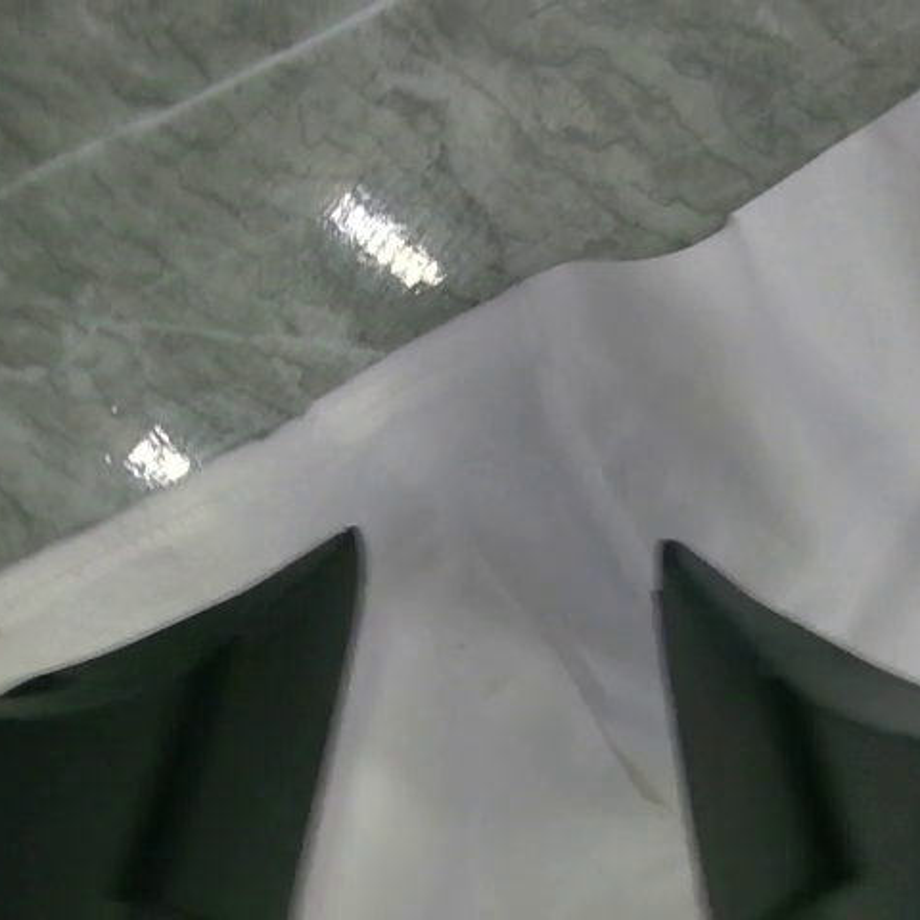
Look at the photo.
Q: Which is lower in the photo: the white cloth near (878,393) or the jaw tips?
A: The jaw tips.
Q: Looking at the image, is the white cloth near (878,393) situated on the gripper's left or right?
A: Right.
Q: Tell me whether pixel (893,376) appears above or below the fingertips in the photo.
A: Above.
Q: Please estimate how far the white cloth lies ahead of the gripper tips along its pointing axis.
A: 6.5 centimeters.
